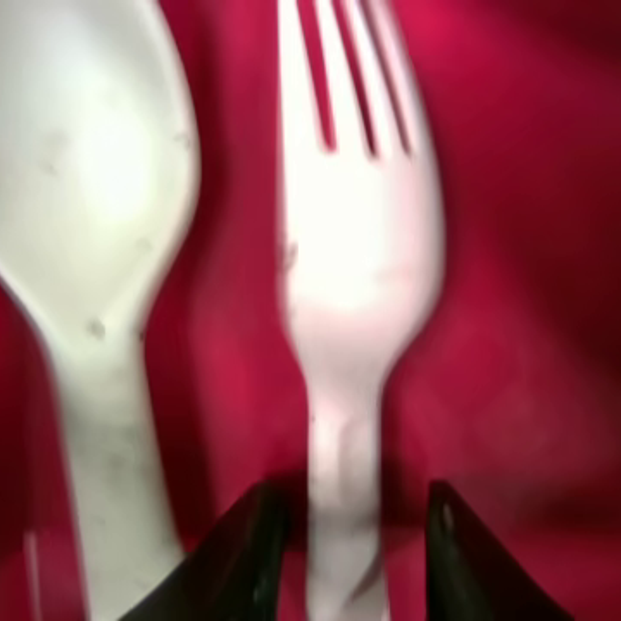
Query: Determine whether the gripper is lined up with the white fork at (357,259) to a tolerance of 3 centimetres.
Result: Nope.
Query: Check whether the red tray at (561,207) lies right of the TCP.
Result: Yep.
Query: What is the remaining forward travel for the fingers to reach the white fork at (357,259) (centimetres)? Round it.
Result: 1 centimetre.
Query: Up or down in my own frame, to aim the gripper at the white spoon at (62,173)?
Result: Move the gripper up.
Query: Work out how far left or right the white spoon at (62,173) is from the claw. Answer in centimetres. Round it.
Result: Left: 4 centimetres.
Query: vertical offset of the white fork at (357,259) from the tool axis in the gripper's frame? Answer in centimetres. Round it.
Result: Move the gripper 4 centimetres up.
